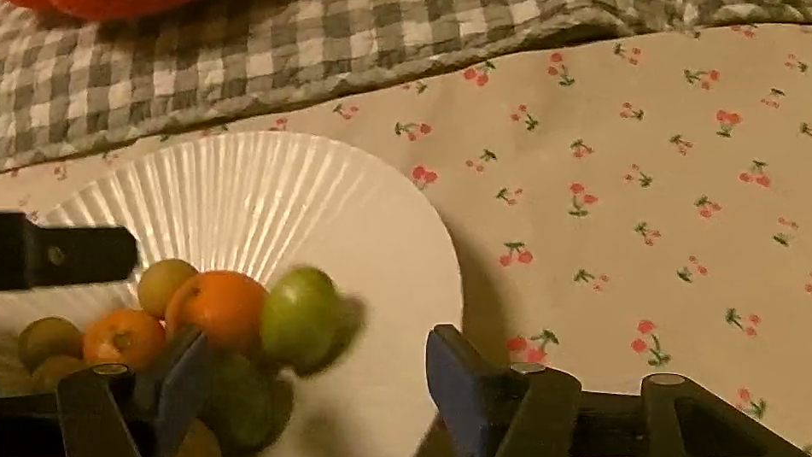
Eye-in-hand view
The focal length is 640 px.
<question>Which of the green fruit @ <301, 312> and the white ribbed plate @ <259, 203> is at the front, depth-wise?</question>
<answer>The green fruit.</answer>
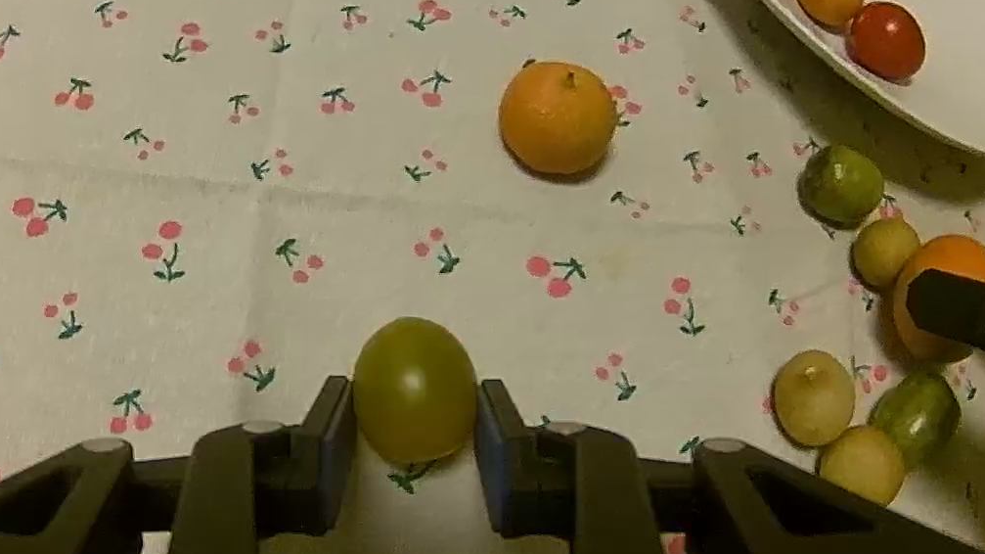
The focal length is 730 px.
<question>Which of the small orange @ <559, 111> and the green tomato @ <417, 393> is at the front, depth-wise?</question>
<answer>The green tomato.</answer>
